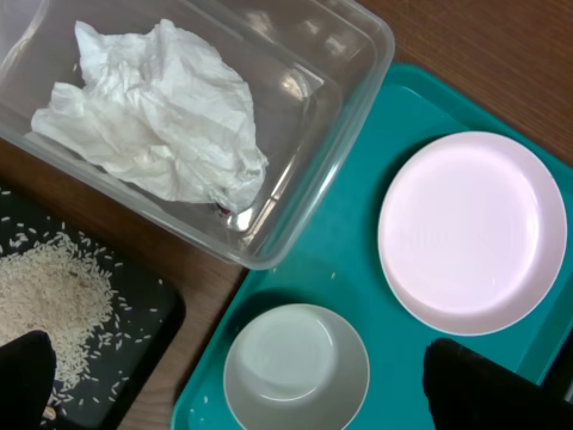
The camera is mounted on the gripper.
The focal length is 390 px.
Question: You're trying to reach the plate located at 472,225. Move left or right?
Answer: right

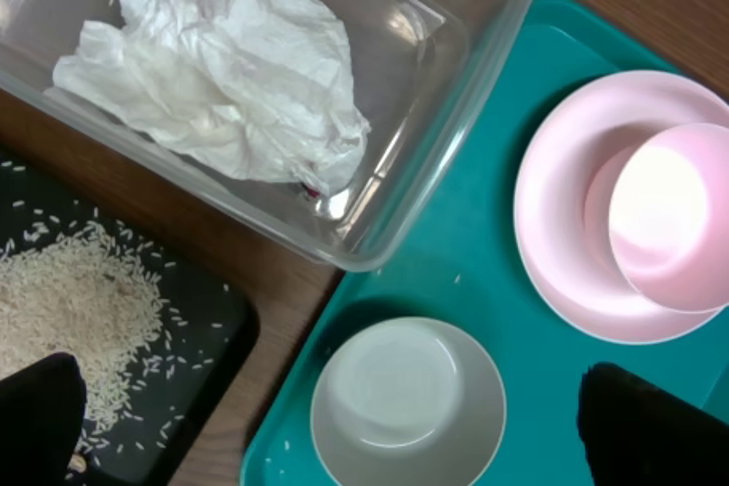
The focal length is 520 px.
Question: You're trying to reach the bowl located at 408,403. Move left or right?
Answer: right

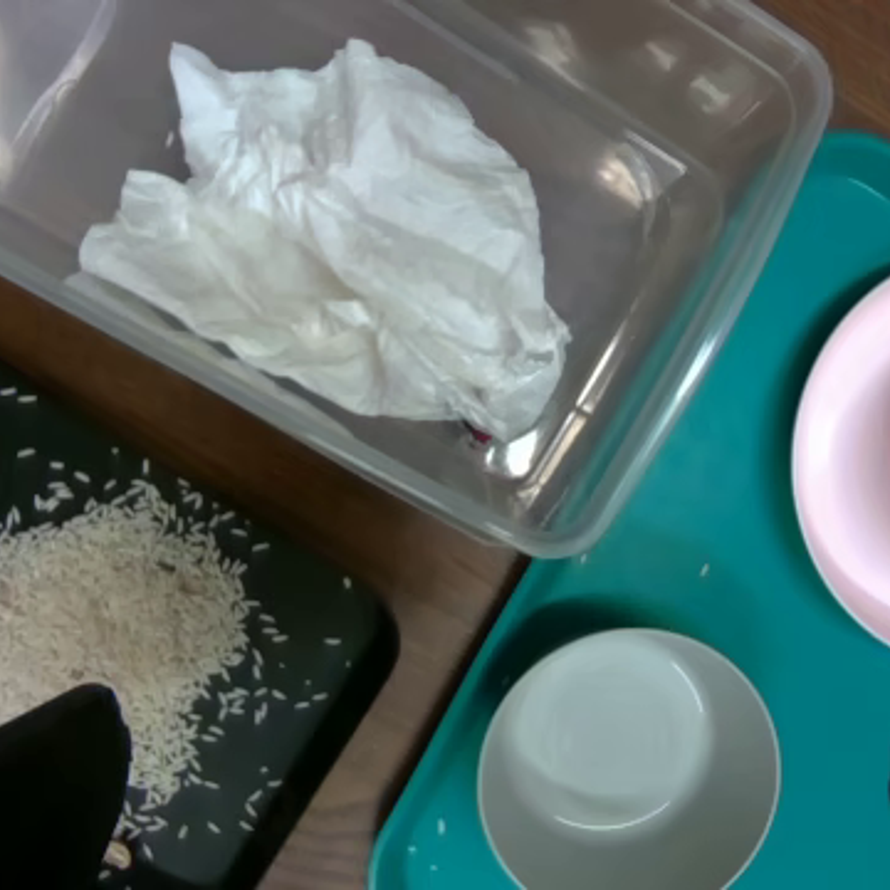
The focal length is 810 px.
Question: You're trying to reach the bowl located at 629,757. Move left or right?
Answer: right

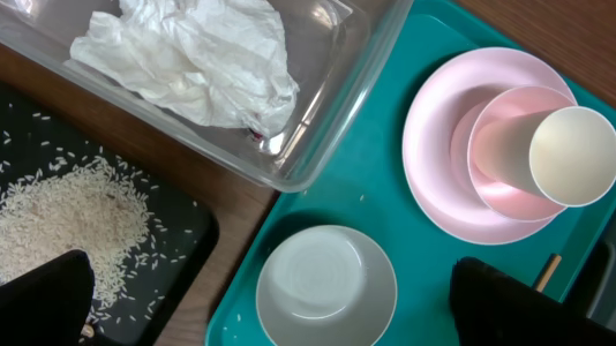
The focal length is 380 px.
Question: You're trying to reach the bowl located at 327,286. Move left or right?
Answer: right

